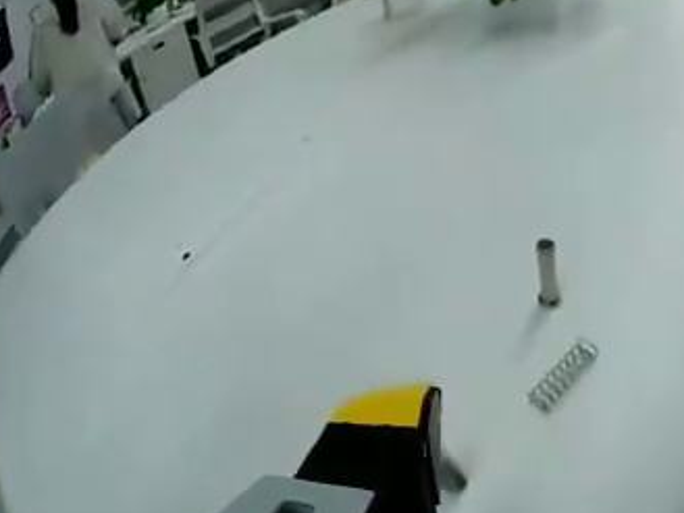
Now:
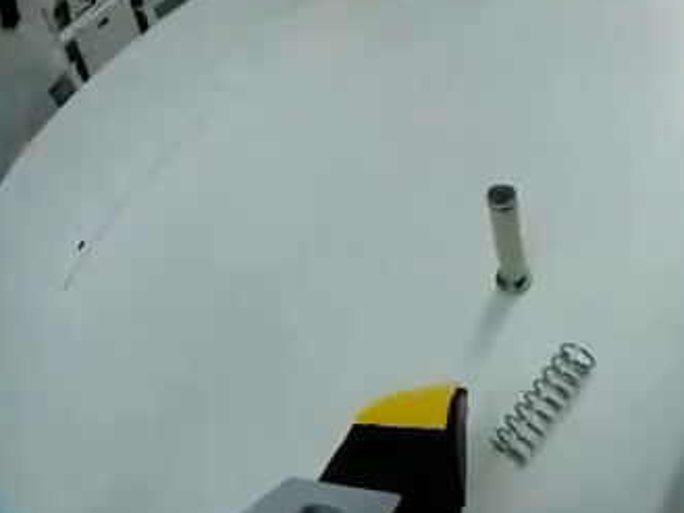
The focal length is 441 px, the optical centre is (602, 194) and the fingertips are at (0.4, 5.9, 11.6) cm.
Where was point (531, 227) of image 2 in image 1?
[564, 267]
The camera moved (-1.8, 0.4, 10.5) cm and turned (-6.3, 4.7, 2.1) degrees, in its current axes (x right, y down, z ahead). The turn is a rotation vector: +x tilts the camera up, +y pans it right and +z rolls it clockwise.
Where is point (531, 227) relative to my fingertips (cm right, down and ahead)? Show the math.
In image 1: (564, 267)
Lens distortion: small
Corrected for the turn = (564, 267) rotated by (6.3, -4.7, -2.1) degrees = (530, 220)
Shift in y = 220 − 227 = -7 px, too small to triangulate
Depth ≈ 22.5 cm
Right of the camera = (x − centre x) × depth ÷ focal length = (531 − 602) × 22.5 ÷ 441 = -3.6 cm
Down from the camera = (y − centre y) × depth ÷ focal length = (227 − 194) × 22.5 ÷ 441 = 1.7 cm
Offset = (right, down, depth) − fingertips = (-3.6, 1.7, 22.5) − (0.4, 5.9, 11.6) = (-4.0, -4.2, 10.9) cm
Is that point where the fingertips would close? no
